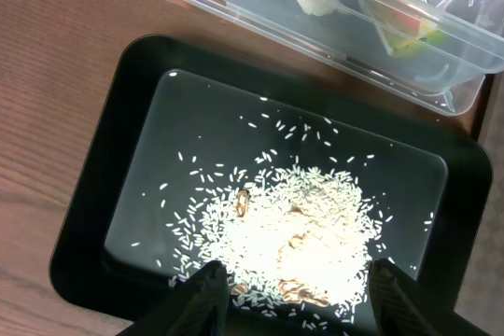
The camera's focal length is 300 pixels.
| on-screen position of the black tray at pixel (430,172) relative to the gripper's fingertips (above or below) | Above. |
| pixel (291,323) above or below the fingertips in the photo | Below. |
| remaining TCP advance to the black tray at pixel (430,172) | 0.155 meters. |
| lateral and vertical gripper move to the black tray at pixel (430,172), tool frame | 0.113 meters right, 0.041 meters down. |
